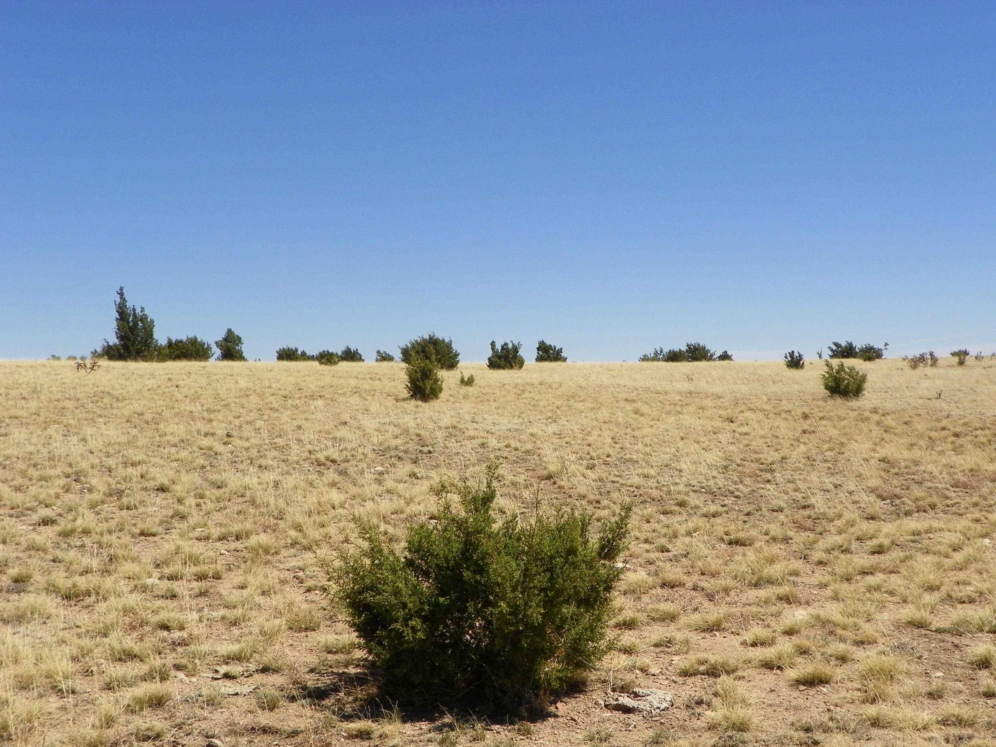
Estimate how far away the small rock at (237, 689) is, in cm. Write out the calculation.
Edge pixels: (221, 688), (257, 688)
True span ≈ 31.2 cm
Span in pixels = 257 - 221 = 36 px
Focal length ≈ 670 px
Depth = focal length × true span / span in pixels = 670 × 31.2 / 36 = 580.7 cm
